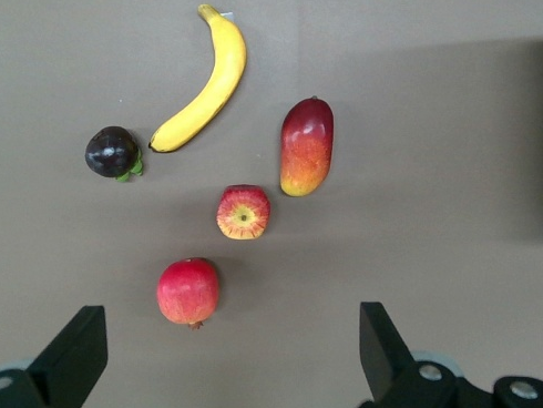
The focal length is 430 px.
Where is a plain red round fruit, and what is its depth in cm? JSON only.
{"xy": [188, 285], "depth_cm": 51.2}
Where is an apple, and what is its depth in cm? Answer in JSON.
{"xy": [243, 210], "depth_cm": 50.3}
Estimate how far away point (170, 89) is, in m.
0.545
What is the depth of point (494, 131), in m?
0.554
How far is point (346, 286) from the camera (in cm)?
57.6
